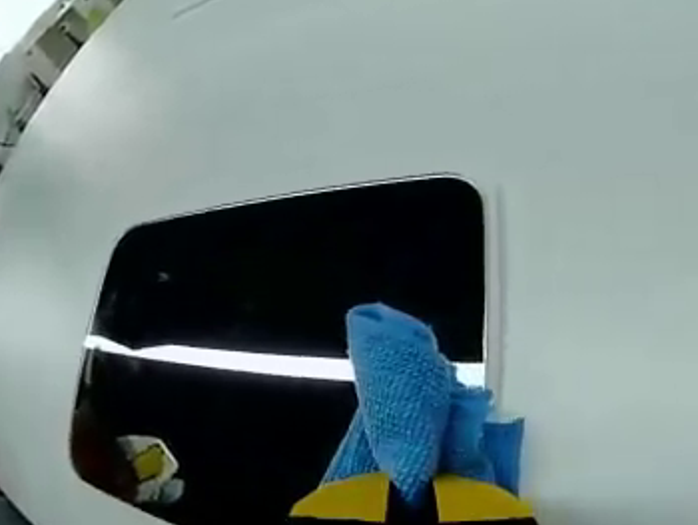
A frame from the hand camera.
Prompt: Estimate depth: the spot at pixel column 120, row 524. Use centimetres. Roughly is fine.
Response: Roughly 16 centimetres.

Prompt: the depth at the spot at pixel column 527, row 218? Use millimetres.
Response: I'd say 153 millimetres.

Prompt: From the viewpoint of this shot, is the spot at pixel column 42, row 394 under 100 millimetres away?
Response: No.

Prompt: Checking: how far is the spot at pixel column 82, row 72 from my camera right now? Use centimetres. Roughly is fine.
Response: I'd say 59 centimetres.

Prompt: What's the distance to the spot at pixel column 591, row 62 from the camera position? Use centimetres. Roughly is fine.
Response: Maybe 18 centimetres.

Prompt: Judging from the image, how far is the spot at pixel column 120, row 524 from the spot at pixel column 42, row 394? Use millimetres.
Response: Best guess: 132 millimetres.

